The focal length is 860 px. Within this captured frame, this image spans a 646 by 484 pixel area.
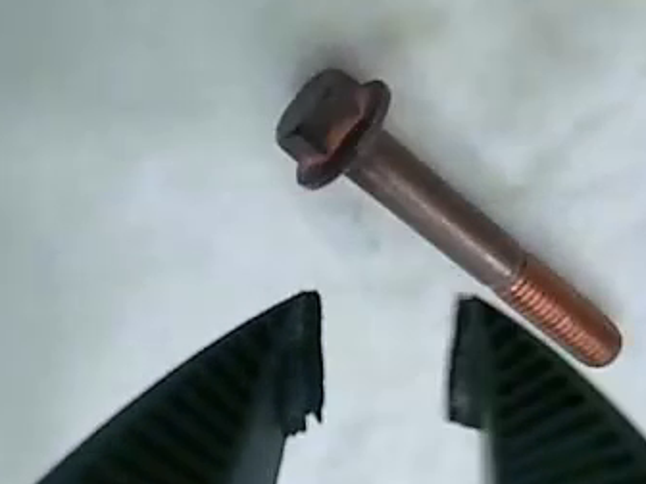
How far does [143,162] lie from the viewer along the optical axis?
0.484ft

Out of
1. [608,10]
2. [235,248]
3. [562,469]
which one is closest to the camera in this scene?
[562,469]

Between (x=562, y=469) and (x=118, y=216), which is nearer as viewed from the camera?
(x=562, y=469)

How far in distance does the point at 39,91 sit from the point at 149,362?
53 millimetres

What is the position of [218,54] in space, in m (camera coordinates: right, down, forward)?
(-0.017, -0.030, 0.139)

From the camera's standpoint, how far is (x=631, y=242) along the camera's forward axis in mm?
149

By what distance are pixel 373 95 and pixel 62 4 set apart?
0.050 metres

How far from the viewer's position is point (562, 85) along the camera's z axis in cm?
13.8

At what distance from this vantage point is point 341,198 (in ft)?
0.489

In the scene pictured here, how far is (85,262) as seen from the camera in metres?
0.156

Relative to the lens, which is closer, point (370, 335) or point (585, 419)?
point (585, 419)

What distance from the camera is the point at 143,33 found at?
0.139m

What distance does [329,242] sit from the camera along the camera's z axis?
0.153 meters

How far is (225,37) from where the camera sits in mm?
138

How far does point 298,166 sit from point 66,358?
0.059m

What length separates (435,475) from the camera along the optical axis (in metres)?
0.173

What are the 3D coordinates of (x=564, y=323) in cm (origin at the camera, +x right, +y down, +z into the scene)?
(4.3, 1.5, 15.2)

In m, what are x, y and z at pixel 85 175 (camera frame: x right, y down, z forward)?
(-0.040, -0.011, 0.149)

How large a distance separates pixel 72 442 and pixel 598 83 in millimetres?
119

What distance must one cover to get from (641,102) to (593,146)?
0.034 feet

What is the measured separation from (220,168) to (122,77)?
21 millimetres

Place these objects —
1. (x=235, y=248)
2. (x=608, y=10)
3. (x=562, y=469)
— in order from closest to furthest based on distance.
(x=562, y=469) < (x=608, y=10) < (x=235, y=248)
